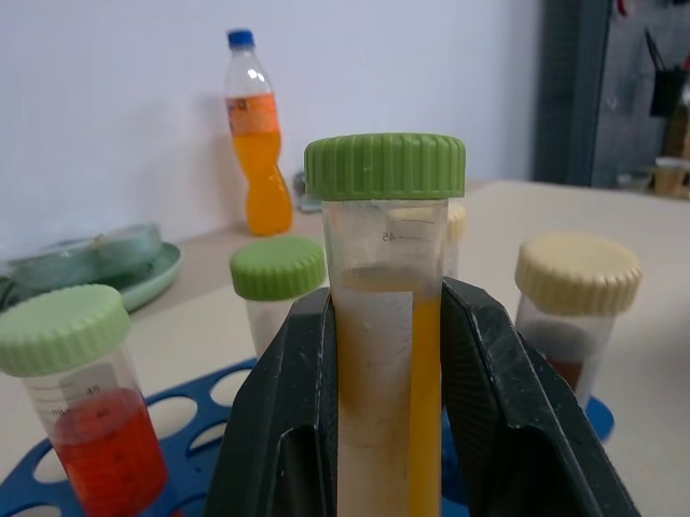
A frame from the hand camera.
- distance from the point at x=452, y=170 to the point at x=94, y=444 in inches? Return JSON.
- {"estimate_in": 5.3}
- distance from the point at x=104, y=229 to the point at x=330, y=463 in inches? Return JSON.
- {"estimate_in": 21.5}
- distance from the point at x=438, y=469 to the point at x=524, y=393 in inches? Return JSON.
- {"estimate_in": 1.9}
- Looking at this photo, is the point at x=654, y=64 farther from the camera than the point at x=330, y=463? Return JSON.
- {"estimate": true}
- What distance is the point at x=94, y=444 from the camera at in inches? Return JSON.
- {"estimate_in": 5.1}
- Which lies at a shorter distance from the camera: the point at x=104, y=229 or the point at x=438, y=469? Return JSON.
- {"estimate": "point at x=438, y=469"}
- Pick the farther one: the point at x=452, y=170 or the point at x=524, y=393. Return JSON.
- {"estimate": "point at x=452, y=170"}
